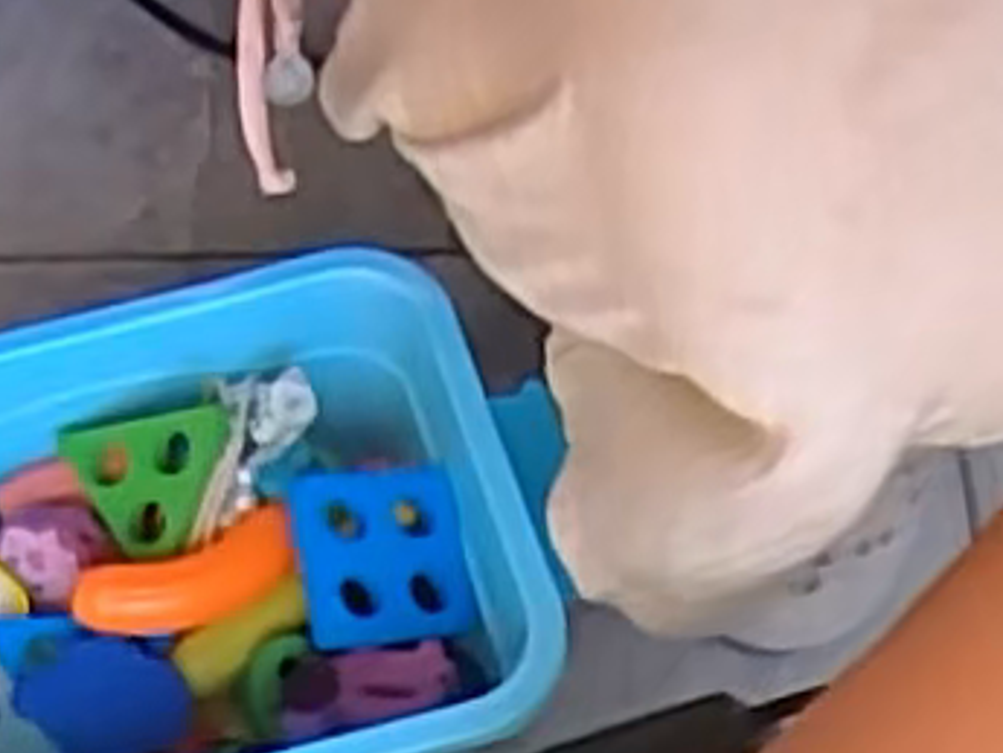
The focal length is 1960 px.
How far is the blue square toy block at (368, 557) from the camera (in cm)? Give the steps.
Opposite edges: (363, 468), (398, 646)
Actual span ~ 4.8 cm
Span in the image = sqrt((398 - 363)**2 + (646 - 468)**2) = 181 px
Distance from the camera = focal length * actual span / span in the image = 1960 * 4.8 / 181 = 52.0 cm
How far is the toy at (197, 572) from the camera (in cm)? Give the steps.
Opposite edges: (73, 618), (292, 538)
Actual span ~ 6.3 cm
Span in the image = sqrt((292 - 73)**2 + (618 - 538)**2) = 233 px
Distance from the camera = focal length * actual span / span in the image = 1960 * 6.3 / 233 = 53.0 cm
